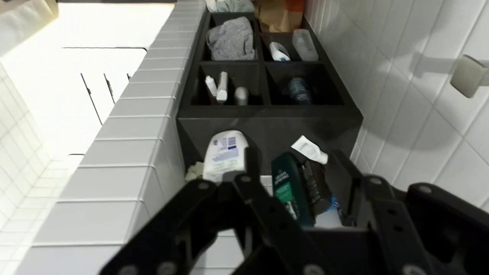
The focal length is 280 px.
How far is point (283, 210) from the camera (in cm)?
9.6
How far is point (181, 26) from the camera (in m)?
1.095
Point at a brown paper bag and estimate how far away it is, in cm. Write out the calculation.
Pixel: (279, 13)
Endpoints: (255, 16), (302, 16)
Size in pixels = 302 − 255 = 47 px
Physical size ≈ 19.3 cm
Distance = focal length × physical size / size in pixels = 280 × 19.3 / 47 = 115.0 cm
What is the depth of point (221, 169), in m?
0.604
